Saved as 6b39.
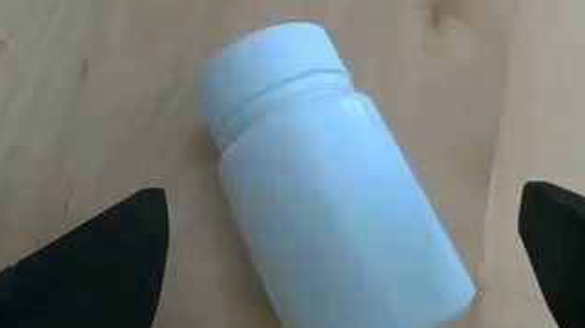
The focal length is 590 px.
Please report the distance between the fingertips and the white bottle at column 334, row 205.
3 millimeters
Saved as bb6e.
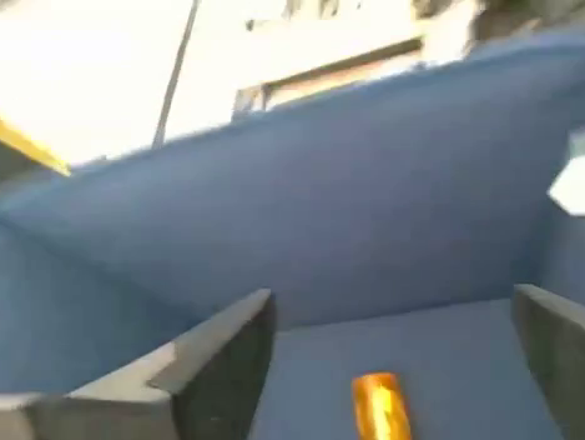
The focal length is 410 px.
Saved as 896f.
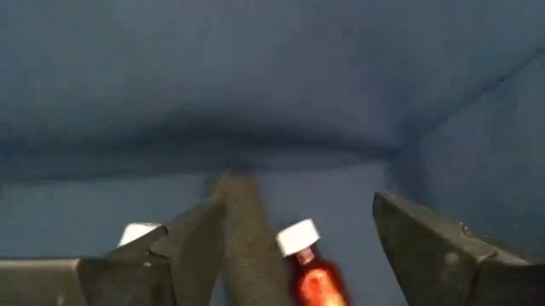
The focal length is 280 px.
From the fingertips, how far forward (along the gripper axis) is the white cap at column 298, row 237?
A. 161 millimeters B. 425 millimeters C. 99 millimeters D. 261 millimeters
C
